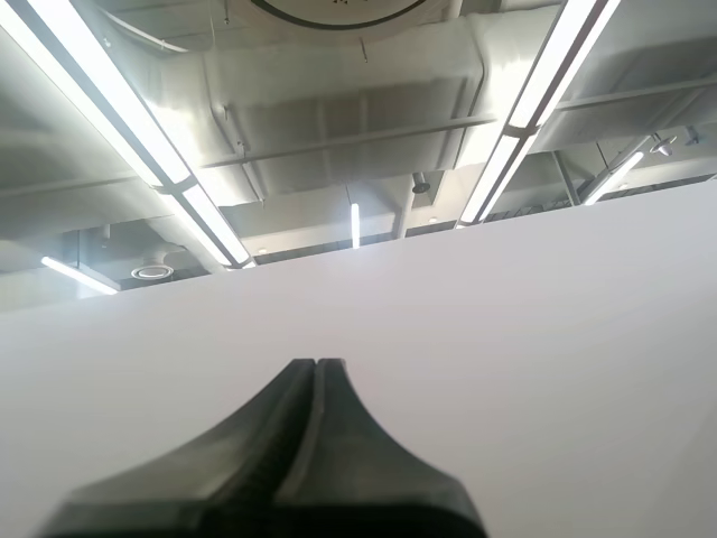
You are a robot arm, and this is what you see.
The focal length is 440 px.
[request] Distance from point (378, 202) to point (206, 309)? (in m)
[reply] 3.811 m
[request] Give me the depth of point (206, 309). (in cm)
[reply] 65.5 cm
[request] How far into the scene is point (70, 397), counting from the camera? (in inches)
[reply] 24.0 in
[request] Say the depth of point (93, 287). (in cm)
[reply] 381.7 cm
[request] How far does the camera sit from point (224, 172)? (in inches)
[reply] 106.3 in
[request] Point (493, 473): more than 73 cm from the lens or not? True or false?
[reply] False
